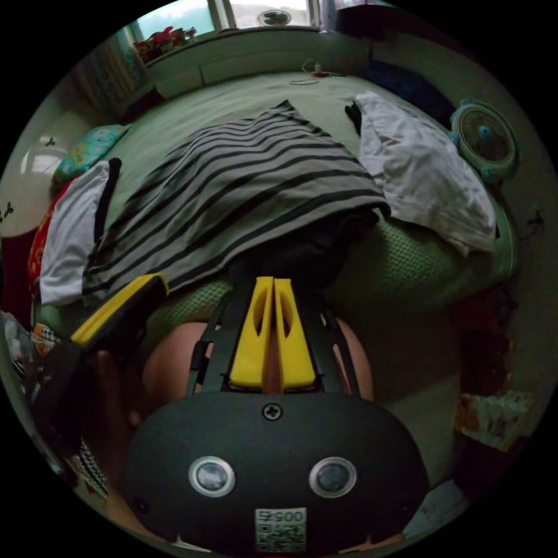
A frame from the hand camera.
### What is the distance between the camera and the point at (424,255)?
20.6 centimetres.

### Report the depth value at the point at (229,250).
21.0 centimetres.

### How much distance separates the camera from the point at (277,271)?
19.0 centimetres.

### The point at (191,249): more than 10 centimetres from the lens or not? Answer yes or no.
Yes.

